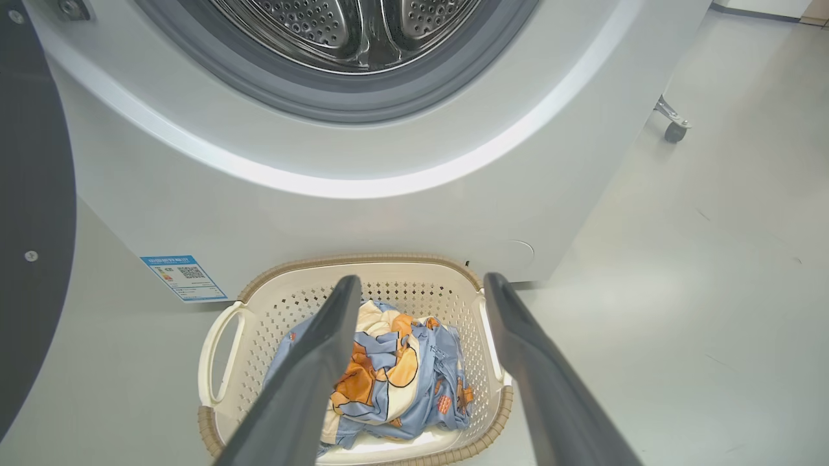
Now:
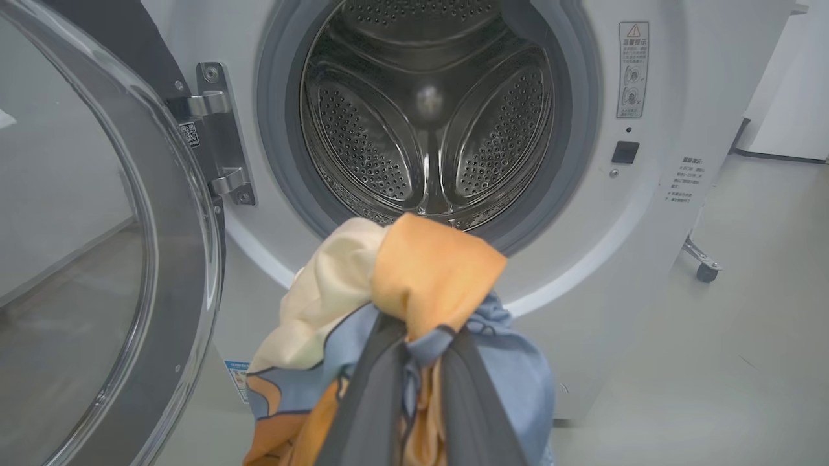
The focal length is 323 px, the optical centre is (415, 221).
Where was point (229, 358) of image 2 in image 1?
[145, 254]
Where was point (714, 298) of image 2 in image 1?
[679, 158]
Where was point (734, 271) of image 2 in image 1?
[702, 130]
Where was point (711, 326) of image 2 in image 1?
[674, 184]
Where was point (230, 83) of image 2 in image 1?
out of view
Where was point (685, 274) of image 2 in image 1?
[654, 135]
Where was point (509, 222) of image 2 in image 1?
[465, 32]
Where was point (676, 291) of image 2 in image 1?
[643, 152]
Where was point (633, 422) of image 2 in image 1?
[593, 276]
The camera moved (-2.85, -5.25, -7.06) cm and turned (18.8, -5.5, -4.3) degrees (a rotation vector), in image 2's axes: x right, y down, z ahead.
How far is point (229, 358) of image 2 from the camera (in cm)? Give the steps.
In image 1: (145, 254)
Lens distortion: too large to triangulate
Depth by eye ≈ 41.8 cm
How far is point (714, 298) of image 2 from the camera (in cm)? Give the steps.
In image 1: (679, 158)
Lens distortion: too large to triangulate
Depth by eye ≈ 76.5 cm
